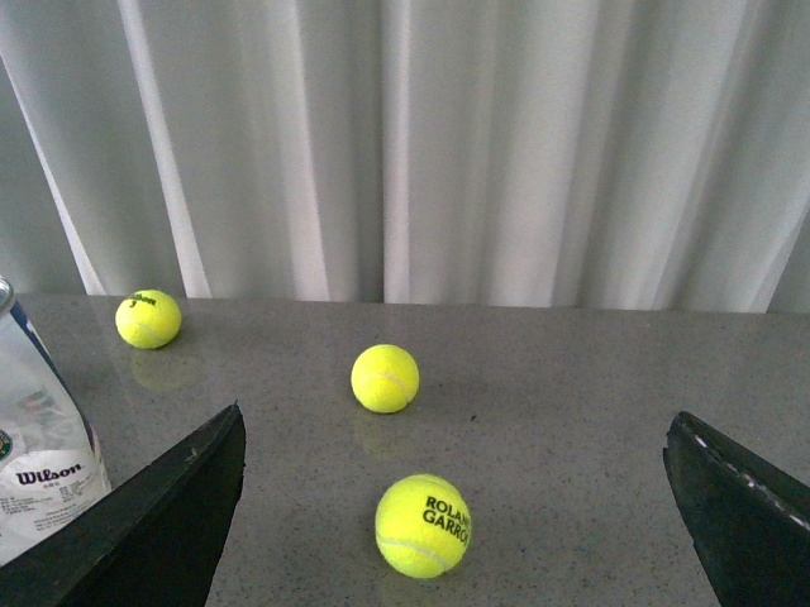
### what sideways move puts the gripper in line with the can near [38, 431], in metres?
left 0.213 metres

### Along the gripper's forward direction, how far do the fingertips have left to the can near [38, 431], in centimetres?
13.1 centimetres

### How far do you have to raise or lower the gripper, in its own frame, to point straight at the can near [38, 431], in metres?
down 0.129 metres

